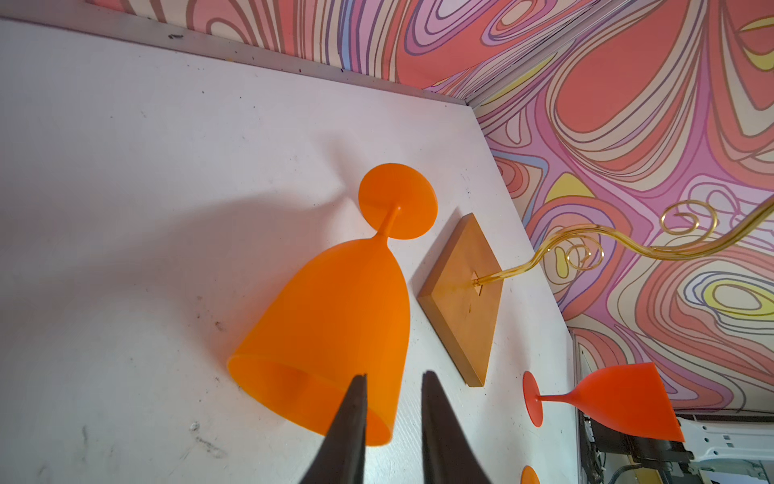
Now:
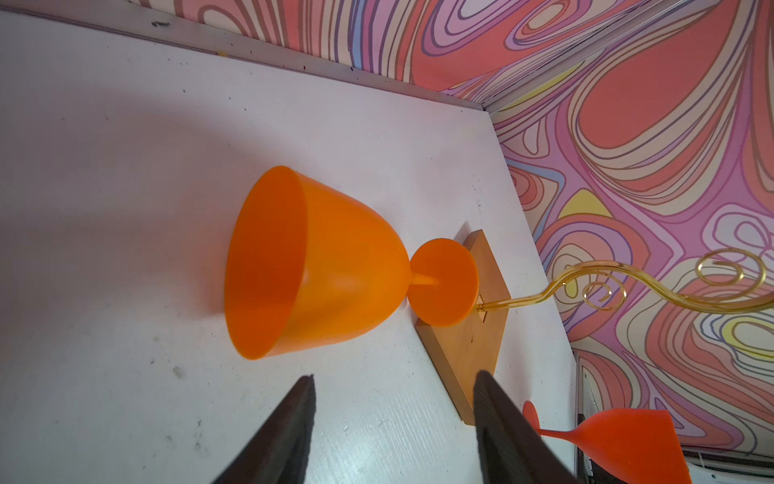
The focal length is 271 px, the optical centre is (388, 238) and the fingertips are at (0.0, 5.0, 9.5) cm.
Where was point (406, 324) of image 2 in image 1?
[408, 295]
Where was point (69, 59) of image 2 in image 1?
[107, 68]
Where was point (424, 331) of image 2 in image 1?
[425, 301]
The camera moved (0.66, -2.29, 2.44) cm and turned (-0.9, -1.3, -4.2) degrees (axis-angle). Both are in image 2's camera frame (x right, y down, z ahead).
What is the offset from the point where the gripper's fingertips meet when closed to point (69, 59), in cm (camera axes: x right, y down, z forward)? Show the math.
Match in image 1: (107, 68)
Lens distortion: small
Without the rotation = (107, 68) rotated by (0.9, 1.3, 4.2) degrees = (130, 46)
Parallax in x = 130 - 69 = 61 px
Pixels from centre = 130 - 388 = -258 px
Depth = (focal length * move right - pixels from centre * move ahead) / parallax = (271 * 0.66 - (-258) * 2.44) / 61 = (178.86 - (-629.52)) / 61 = 808.38 / 61 = 13.3 cm
Right of the camera ≈ -15.7 cm
Down from the camera ≈ -8.2 cm
From the fingertips = (right, down, depth) - fingertips = (-15.7, -8.2, 13.3) - (0.0, 5.0, 9.5) = (-15.7, -13.2, 3.8) cm
If I closed now, would that point be between the fingertips? no
